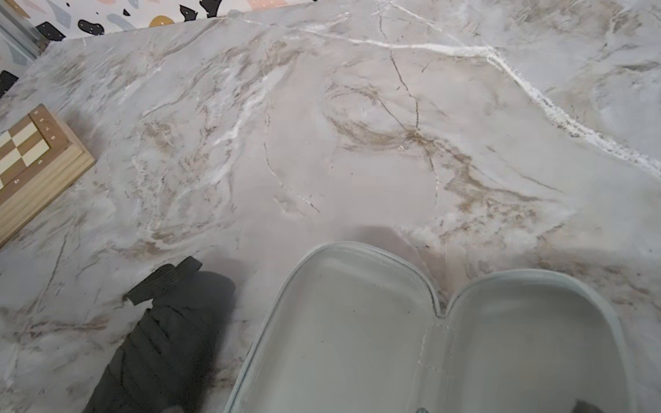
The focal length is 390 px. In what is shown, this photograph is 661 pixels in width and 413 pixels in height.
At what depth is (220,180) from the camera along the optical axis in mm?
353

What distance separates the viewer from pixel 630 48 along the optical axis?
0.850 feet

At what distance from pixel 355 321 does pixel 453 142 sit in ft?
0.456

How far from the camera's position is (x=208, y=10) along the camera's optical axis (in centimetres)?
57.3

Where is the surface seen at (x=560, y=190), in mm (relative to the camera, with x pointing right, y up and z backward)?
(144, 9, -225)

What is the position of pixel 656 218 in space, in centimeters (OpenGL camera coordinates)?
(18.2, -0.6, -19.5)

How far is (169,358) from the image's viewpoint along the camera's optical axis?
0.240 metres

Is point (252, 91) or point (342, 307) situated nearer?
point (342, 307)

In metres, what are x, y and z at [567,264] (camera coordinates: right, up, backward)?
(0.133, -0.030, -0.202)

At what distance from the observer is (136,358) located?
0.805 ft

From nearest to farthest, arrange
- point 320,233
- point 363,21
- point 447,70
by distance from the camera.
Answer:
1. point 320,233
2. point 447,70
3. point 363,21

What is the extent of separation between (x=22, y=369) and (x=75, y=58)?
45.4 centimetres

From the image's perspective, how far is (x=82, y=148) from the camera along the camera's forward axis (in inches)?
17.41

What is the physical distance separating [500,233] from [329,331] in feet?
0.389

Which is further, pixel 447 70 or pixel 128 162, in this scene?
pixel 128 162

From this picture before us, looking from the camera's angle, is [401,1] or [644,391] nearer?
[644,391]

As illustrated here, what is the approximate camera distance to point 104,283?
1.115 ft

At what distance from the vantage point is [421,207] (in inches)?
10.20

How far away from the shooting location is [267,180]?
33.1 cm

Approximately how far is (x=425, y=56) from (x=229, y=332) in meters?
0.261

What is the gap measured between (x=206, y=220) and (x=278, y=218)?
0.222 ft

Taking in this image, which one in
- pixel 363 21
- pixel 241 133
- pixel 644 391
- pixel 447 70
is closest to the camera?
pixel 644 391

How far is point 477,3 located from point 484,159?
0.578 feet
